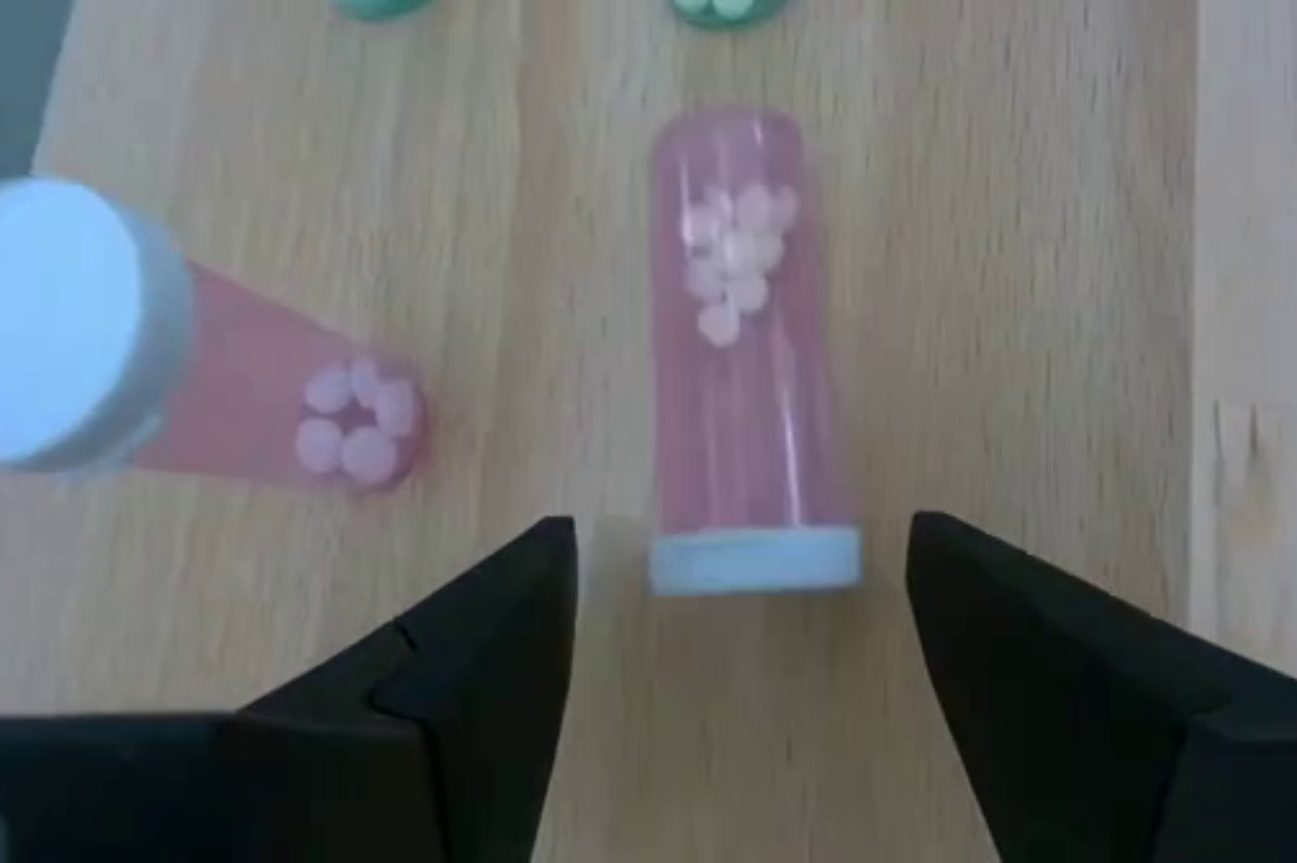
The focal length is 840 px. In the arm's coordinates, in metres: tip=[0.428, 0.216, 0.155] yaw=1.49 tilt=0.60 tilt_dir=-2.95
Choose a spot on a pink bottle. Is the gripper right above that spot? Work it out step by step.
Pink bottle: at (756, 532)
Going straight down, the gripper lands at: (743, 553)
Gap right in the image ≈ 0.002 m
Gap up in the image ≈ 0.002 m
Image right, in the arm's axes = (cos(yaw), sin(yaw)) = (cos(1.49), sin(1.49)) = (0.081, 0.997)
Image up, in the arm's axes = (-sin(yaw), cos(yaw)) = (-0.997, 0.081)
Move = gap right · image right + gap up · image up = 0.002 · (0.081, 0.997) + 0.002 · (-0.997, 0.081) = (-0.002, 0.002) m
New position = tip + move = (0.428, 0.216) + (-0.002, 0.002) = (0.426, 0.218) m
Length of the move = √((-0.002)² + 0.002²) = 0.003 m
Lined up (within 0.02 m)? 0.003 < 0.02, so yes
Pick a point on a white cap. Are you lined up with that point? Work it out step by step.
White cap: at (37, 337)
Going straight down, the gripper lands at: (743, 553)
Gap right in the image ≈ -0.054 m
Gap up in the image ≈ 0.016 m
Image right, in the arm's axes = (cos(yaw), sin(yaw)) = (cos(1.49), sin(1.49)) = (0.081, 0.997)
Image up, in the arm's axes = (-sin(yaw), cos(yaw)) = (-0.997, 0.081)
Move = gap right · image right + gap up · image up = -0.054 · (0.081, 0.997) + 0.016 · (-0.997, 0.081) = (-0.020, -0.053) m
New position = tip + move = (0.428, 0.216) + (-0.020, -0.053) = (0.408, 0.163) m
Length of the move = √((-0.020)² + (-0.053)²) = 0.057 m
Lined up (within 0.02 m)? 0.057 ≥ 0.02, so no
